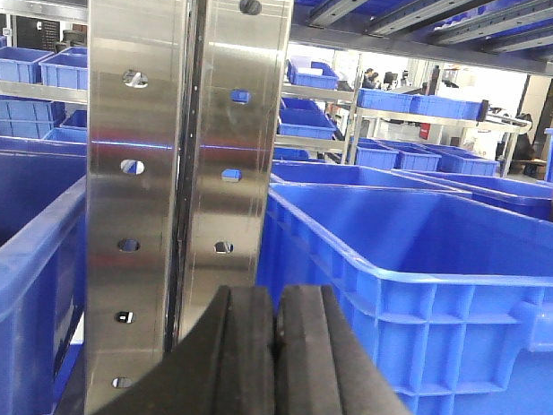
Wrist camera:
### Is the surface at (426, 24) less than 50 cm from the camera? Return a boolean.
false

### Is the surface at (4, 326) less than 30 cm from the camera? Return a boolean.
true

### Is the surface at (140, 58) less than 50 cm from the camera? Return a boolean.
true

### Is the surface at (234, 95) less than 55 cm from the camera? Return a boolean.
true

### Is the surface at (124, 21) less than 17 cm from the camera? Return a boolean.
false

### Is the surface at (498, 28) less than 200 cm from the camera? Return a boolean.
true

